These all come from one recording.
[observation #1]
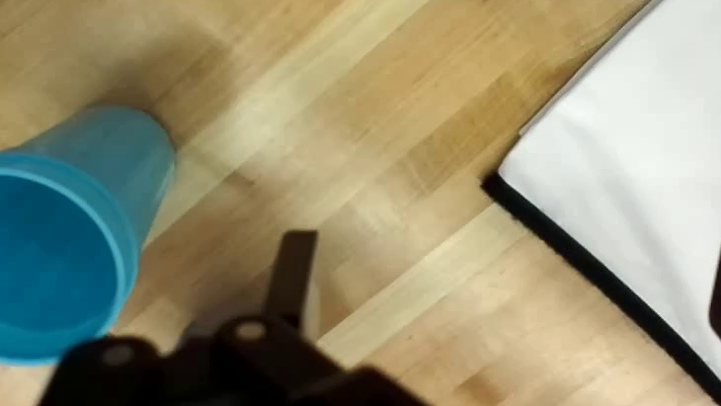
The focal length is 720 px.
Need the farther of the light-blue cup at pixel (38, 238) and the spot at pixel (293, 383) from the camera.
The light-blue cup at pixel (38, 238)
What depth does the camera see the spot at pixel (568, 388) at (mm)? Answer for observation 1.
~428 mm
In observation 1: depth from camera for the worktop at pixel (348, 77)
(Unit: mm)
~360 mm
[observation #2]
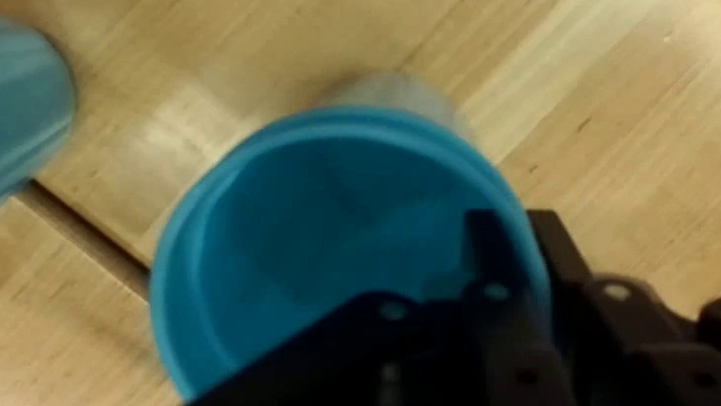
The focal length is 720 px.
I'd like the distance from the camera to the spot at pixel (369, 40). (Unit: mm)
~253 mm
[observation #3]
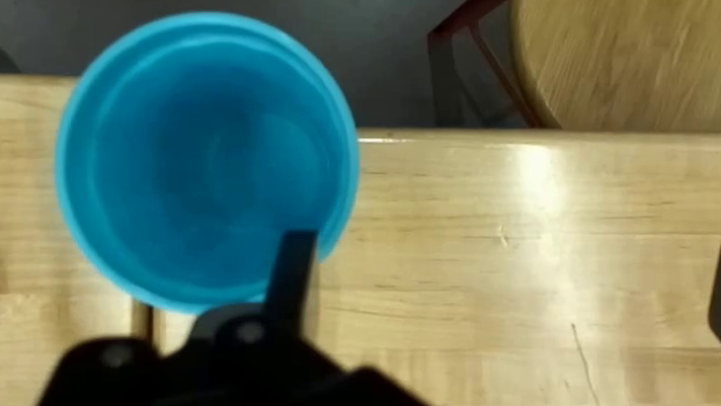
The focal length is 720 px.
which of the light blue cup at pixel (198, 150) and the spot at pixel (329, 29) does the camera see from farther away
The spot at pixel (329, 29)
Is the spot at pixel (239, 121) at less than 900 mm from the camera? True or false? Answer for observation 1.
True
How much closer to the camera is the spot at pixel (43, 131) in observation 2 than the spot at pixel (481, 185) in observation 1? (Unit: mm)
156 mm
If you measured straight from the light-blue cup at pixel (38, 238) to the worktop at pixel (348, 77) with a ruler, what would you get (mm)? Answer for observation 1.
~159 mm
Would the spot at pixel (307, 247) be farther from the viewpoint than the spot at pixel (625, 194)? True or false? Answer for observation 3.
False
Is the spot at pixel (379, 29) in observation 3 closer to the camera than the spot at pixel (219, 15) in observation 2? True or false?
False
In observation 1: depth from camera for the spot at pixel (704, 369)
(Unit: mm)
~418 mm
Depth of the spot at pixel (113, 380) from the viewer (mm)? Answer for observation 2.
~285 mm
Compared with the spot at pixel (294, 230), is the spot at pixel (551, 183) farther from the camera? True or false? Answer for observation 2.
True
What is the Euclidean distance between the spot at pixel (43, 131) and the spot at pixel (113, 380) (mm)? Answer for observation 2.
~110 mm
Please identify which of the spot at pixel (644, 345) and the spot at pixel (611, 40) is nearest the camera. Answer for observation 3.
The spot at pixel (644, 345)
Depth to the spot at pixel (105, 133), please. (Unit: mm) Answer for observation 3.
~201 mm
